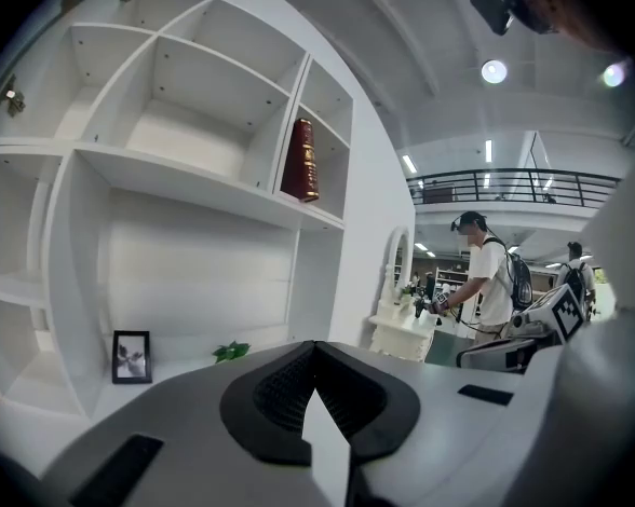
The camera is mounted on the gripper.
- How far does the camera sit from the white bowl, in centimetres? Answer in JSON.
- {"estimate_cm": null}
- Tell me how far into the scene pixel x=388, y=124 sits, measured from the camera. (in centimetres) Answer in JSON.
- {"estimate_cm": 353.0}
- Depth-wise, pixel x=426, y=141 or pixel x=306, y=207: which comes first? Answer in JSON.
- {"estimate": "pixel x=306, y=207"}
